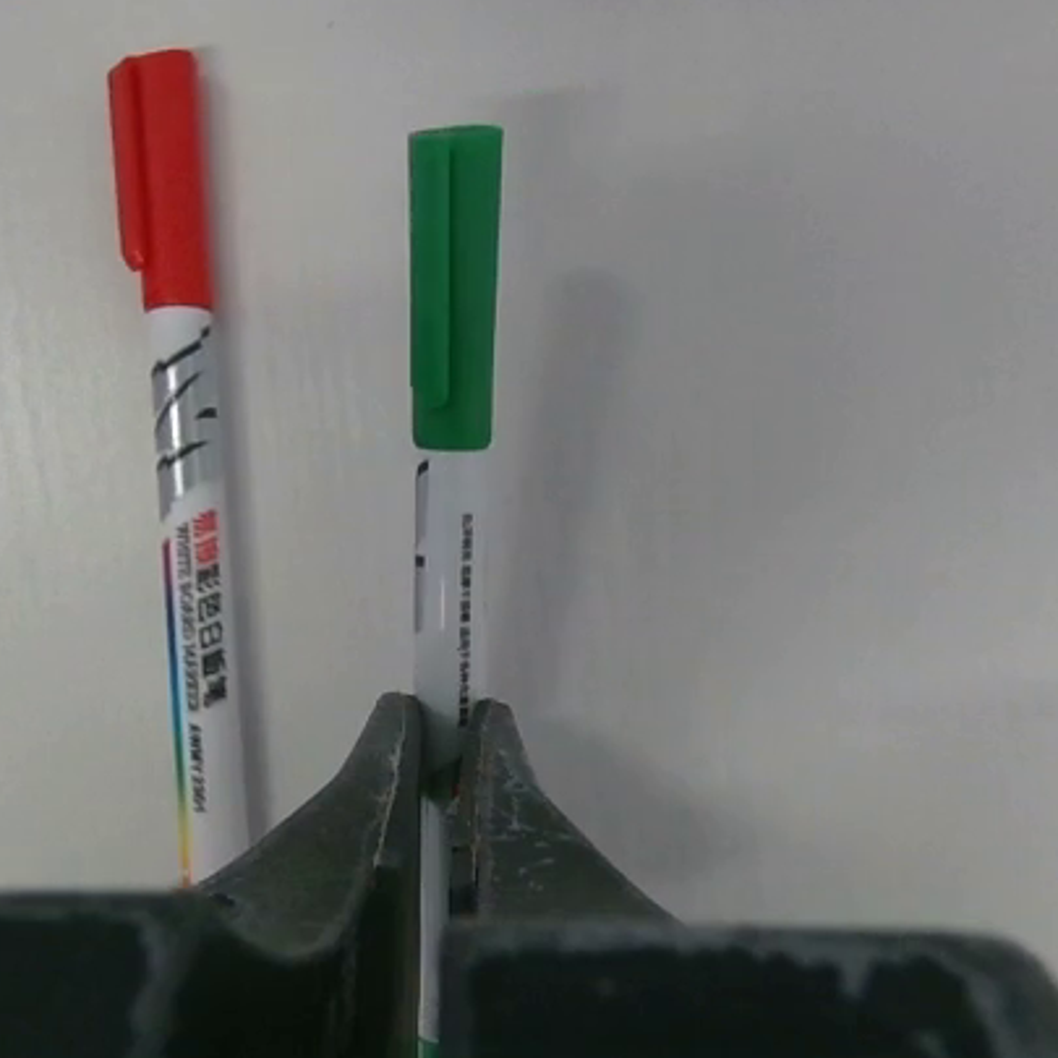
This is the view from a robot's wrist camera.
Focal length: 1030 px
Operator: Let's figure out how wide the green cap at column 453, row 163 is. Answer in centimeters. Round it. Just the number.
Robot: 1
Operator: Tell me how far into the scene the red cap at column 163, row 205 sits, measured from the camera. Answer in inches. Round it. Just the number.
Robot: 6
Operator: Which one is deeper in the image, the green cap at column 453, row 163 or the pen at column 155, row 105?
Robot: pen
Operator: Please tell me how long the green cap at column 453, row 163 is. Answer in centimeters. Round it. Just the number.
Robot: 4
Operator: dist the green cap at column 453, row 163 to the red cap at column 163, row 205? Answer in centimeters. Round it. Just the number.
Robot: 6
